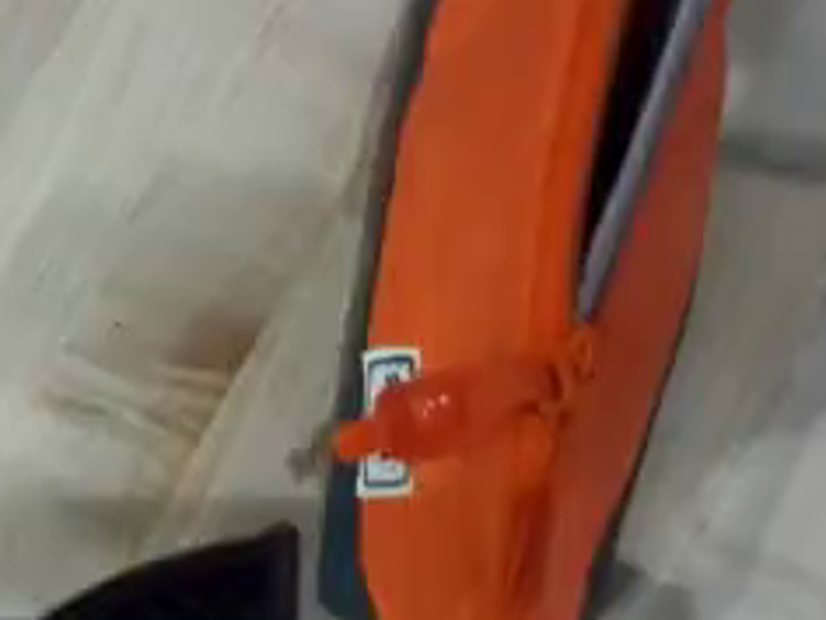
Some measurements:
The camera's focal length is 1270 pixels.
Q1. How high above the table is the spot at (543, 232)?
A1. Its height is 102 millimeters.

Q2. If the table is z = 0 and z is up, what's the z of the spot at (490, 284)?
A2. Its height is 86 millimeters.

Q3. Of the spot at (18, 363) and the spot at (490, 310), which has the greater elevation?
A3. It's the spot at (490, 310).

